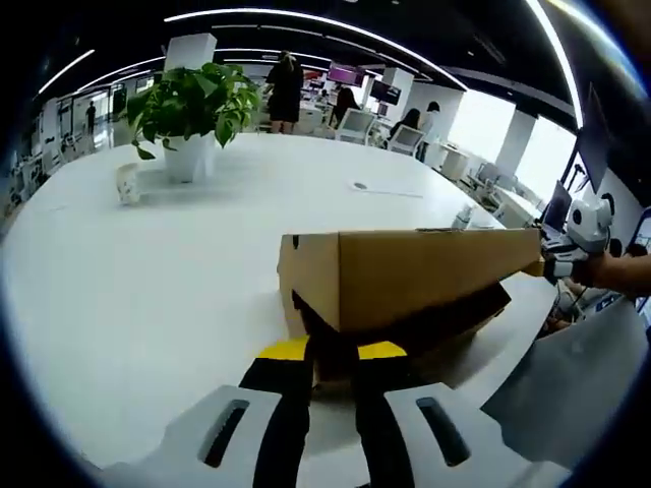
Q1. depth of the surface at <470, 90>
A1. Around 3883 mm.

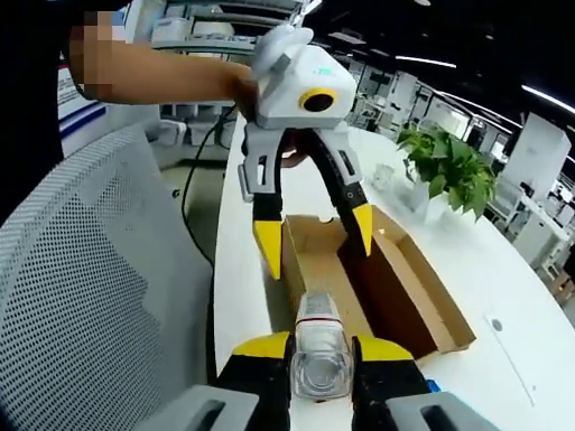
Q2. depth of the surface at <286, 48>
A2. Around 142 mm.

